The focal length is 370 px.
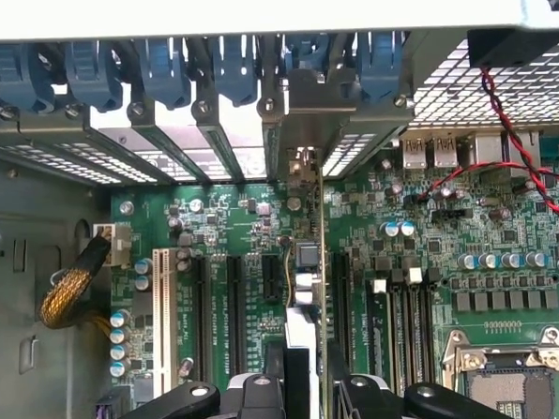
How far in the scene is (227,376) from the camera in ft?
0.693

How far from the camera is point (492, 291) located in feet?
0.707

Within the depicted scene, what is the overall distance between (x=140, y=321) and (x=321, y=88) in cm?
17.1

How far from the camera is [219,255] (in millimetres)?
218

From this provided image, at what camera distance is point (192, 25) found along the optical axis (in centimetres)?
7.5

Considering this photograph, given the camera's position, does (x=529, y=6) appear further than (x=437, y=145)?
No

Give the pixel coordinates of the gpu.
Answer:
(323, 268)

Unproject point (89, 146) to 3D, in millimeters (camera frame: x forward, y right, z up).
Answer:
(134, -70, 23)

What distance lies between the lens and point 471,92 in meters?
0.148

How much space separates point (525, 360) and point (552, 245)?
0.070 meters

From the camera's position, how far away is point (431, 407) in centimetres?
8.7

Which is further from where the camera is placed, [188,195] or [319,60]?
[188,195]

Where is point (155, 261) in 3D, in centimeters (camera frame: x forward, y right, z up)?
(20.6, -7.0, -2.9)

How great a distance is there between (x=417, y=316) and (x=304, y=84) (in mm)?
161

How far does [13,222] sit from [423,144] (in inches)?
8.05

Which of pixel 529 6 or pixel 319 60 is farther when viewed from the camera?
pixel 319 60

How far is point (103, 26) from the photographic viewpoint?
0.074 metres

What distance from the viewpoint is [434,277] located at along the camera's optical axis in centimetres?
20.4
